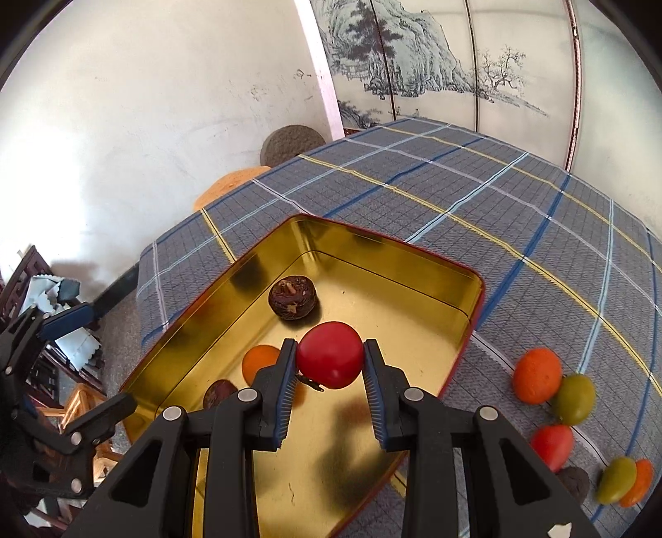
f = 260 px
The range from the camera to the surface at column 391, row 241 is 17.9 centimeters.
The camera sees the surface at column 253, row 70 at a depth of 108.5 centimeters.
From where the picture was taken, the surface at column 230, row 428 is about 6.1 centimeters away.
The straight-line distance between the surface at column 431, row 155 and the surface at column 517, row 172 is 15.5 centimeters.
